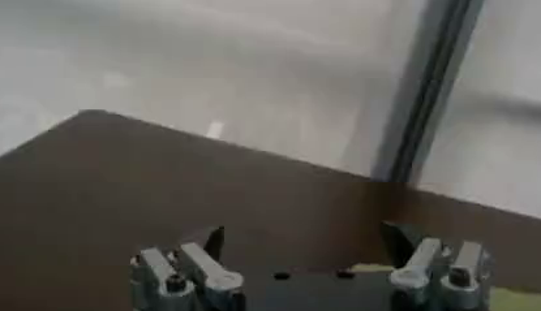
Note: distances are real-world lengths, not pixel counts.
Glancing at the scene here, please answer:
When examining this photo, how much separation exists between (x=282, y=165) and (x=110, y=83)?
394 millimetres

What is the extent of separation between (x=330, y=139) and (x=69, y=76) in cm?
50.3

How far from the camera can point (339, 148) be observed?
81.8cm

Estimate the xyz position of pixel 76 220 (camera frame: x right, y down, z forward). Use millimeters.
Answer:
(-189, 63, 429)

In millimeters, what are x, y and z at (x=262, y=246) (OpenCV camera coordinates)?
(-8, 93, 449)

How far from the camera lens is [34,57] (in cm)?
80.0

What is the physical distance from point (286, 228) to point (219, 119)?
14.77 inches

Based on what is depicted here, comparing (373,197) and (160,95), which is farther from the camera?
(160,95)

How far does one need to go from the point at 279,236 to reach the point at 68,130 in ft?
1.114

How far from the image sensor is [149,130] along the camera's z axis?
0.645 metres

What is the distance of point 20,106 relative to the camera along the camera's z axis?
831 millimetres

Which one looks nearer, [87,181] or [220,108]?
[87,181]

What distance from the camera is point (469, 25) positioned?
2.353 ft

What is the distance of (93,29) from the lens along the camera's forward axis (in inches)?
30.33

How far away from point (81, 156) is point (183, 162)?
12.5 centimetres

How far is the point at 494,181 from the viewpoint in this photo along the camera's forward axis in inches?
32.14

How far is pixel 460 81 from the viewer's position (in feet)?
2.490

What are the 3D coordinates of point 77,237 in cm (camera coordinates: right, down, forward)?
(-17.9, 7.6, 40.9)

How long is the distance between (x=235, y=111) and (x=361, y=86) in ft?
0.779

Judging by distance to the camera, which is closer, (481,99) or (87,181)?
(87,181)

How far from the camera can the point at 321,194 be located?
566 millimetres
